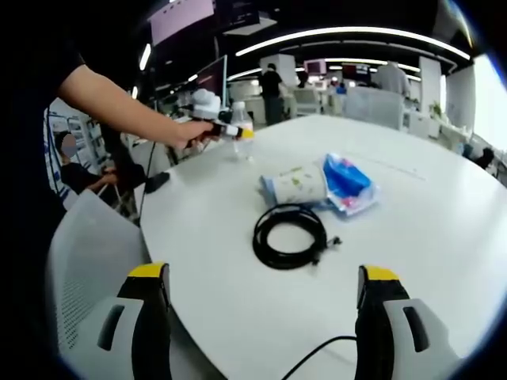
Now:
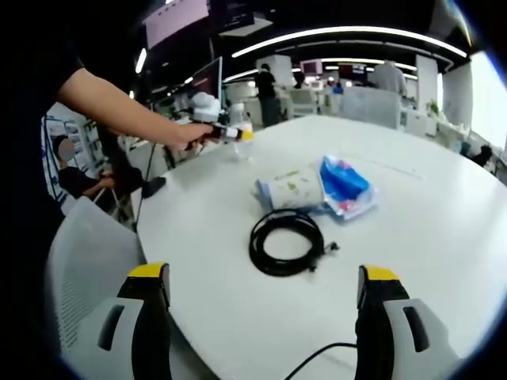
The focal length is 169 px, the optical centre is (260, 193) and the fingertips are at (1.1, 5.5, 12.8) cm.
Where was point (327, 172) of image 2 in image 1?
[330, 170]
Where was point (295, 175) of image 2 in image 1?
[299, 171]
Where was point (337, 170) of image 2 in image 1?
[340, 168]
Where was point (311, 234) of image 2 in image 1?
[314, 229]
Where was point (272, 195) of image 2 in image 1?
[276, 190]
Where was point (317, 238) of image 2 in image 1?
[320, 233]
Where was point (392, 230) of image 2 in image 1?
[393, 227]
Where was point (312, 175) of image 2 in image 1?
[316, 172]
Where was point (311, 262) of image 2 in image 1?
[314, 255]
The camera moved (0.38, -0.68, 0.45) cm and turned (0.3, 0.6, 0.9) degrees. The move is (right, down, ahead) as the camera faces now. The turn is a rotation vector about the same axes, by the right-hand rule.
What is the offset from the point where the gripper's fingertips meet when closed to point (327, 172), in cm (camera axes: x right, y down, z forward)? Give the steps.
Match in image 1: (330, 170)
Lens distortion: small
With the camera's turn undone = (330, 170) rotated by (-0.3, -0.6, -0.9) degrees = (328, 170)
Parallax in y = 170 - 172 = -2 px, too small to triangulate
Estimated depth ≈ 31.5 cm
Right of the camera ≈ 13.3 cm
Down from the camera ≈ -4.0 cm
From the fingertips = (right, down, depth) - fingertips = (13.3, -4.0, 31.5) - (1.1, 5.5, 12.8) = (12.2, -9.5, 18.7) cm
Would the fingertips close on that exact spot? no
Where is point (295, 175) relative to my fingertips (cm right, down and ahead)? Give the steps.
Match in image 1: (299, 171)
Lens distortion: small
With the camera's turn undone = (299, 171) rotated by (-0.3, -0.6, -0.9) degrees = (297, 171)
Parallax in y = 171 - 175 = -4 px, too small to triangulate
Estimated depth ≈ 26.2 cm
Right of the camera ≈ 5.6 cm
Down from the camera ≈ -2.8 cm
From the fingertips = (right, down, depth) - fingertips = (5.6, -2.8, 26.2) - (1.1, 5.5, 12.8) = (4.5, -8.3, 13.4) cm
Would the fingertips close on that exact spot? no
